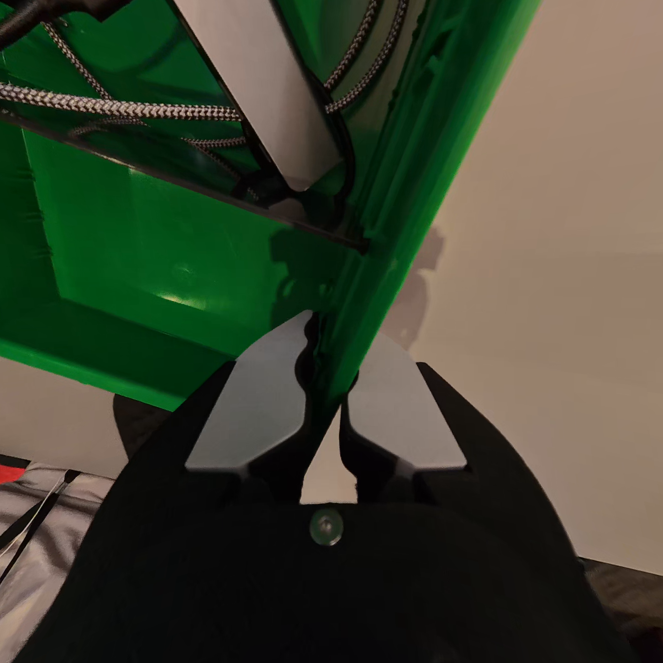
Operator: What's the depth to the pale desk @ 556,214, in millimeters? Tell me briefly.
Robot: Somewhere near 142 millimetres.
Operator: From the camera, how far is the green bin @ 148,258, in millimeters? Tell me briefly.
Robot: Around 178 millimetres.
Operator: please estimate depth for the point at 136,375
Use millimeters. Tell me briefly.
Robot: Close to 176 millimetres.
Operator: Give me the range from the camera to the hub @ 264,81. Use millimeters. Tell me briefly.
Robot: Looks like 90 millimetres.
